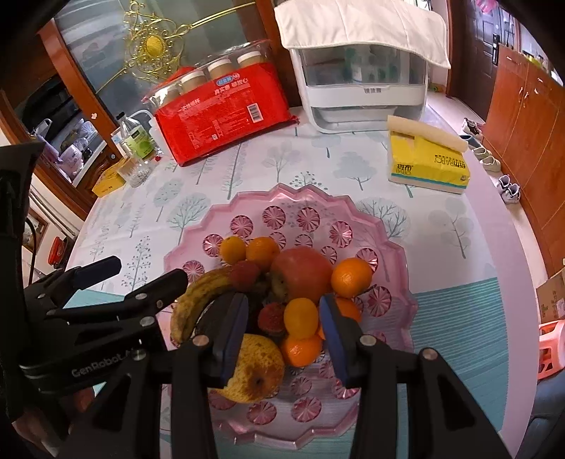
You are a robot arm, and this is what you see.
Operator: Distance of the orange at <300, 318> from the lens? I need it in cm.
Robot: Roughly 17.5 cm
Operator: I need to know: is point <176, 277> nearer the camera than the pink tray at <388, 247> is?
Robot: Yep
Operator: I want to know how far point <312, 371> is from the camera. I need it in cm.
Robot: Roughly 19.0 cm
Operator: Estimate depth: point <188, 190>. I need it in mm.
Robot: Roughly 415 mm
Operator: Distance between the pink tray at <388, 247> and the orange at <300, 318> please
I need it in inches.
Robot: Roughly 4.1 in
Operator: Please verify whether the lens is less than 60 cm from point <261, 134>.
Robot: Yep
